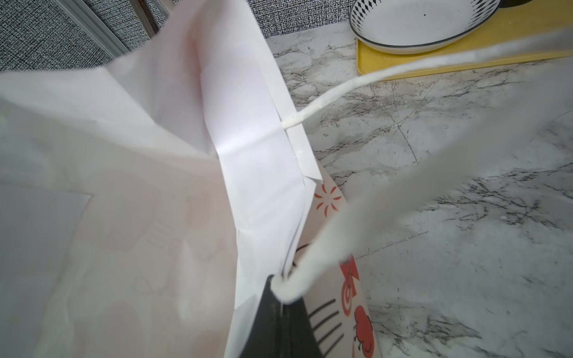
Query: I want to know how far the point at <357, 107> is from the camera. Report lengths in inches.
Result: 13.1
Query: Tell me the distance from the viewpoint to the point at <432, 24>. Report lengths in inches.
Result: 13.4
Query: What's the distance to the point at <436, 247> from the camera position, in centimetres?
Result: 21.8
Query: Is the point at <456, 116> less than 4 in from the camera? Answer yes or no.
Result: No.
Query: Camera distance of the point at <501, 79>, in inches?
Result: 10.9
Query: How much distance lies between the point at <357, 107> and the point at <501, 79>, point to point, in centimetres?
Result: 18.7
